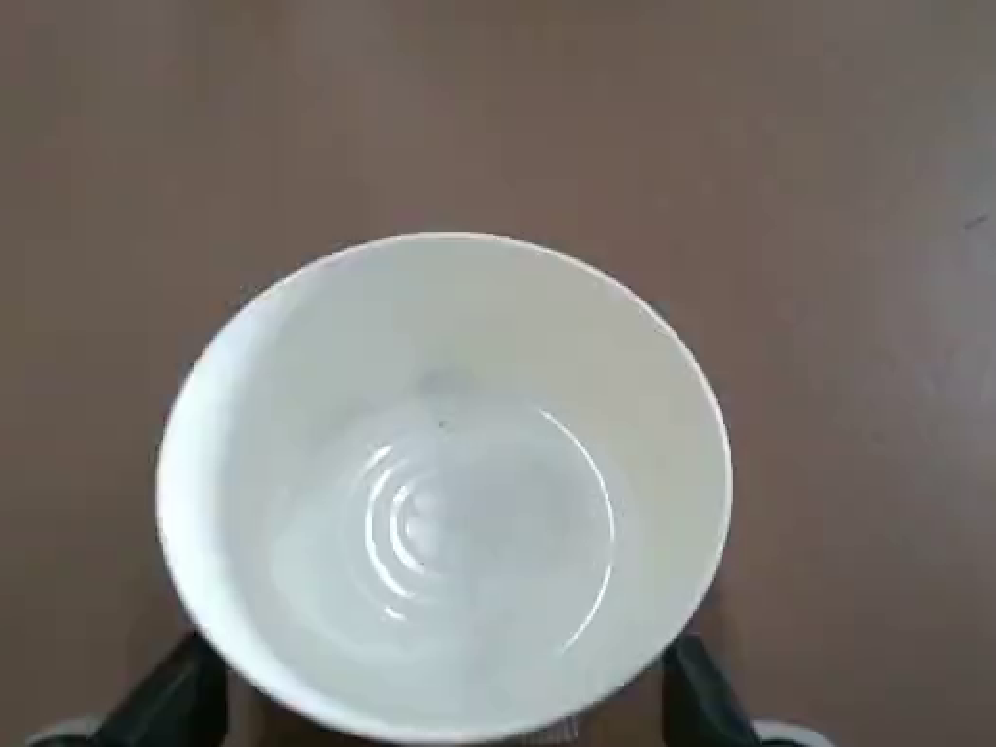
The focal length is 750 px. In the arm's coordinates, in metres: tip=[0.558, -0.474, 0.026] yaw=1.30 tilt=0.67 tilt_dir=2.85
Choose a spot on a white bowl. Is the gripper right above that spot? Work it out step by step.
White bowl: at (444, 490)
Spot straight below the gripper: (449, 647)
Error right in the picture ≈ -0.003 m
Error up in the picture ≈ 0.036 m
Picture right, in the arm's axes = (cos(yaw), sin(yaw)) = (cos(1.30), sin(1.30)) = (0.267, 0.964)
Picture up, in the arm's axes = (-sin(yaw), cos(yaw)) = (-0.964, 0.267)
Move = error right * picture right + error up * picture up = -0.003 * (0.267, 0.964) + 0.036 * (-0.964, 0.267) = (-0.036, 0.007) m
Target = tip + move = (0.558, -0.474) + (-0.036, 0.007) = (0.522, -0.467) m
Distance to move = sqrt((-0.036)^2 + 0.007^2) = 0.037 m
Lined up (within 0.02 m)? 0.037 >= 0.02, so no
